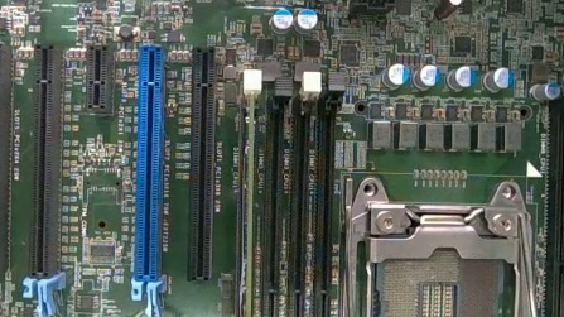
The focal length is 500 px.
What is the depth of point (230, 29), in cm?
20.1
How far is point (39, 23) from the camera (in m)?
0.200
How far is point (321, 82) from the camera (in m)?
0.193
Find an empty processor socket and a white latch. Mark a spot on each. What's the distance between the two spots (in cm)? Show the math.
Empty processor socket: pixel (442, 301), depth ~ 19.8 cm
White latch: pixel (252, 82), depth ~ 18.2 cm
Offset in the image plane ~ 11.4 cm
Depth offset = 19.8 - 18.2 = 1.6 cm
Total distance = sqrt(offset in the image plane**2 + depth offset**2) = sqrt(11.4**2 + 1.6**2) = 11.5 cm
